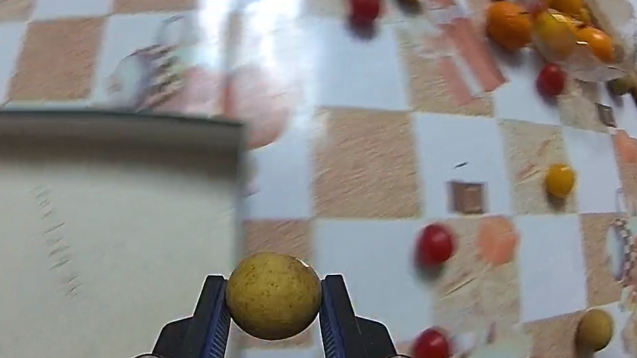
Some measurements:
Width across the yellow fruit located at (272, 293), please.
around 24 mm
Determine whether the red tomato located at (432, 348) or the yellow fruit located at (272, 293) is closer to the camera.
the yellow fruit
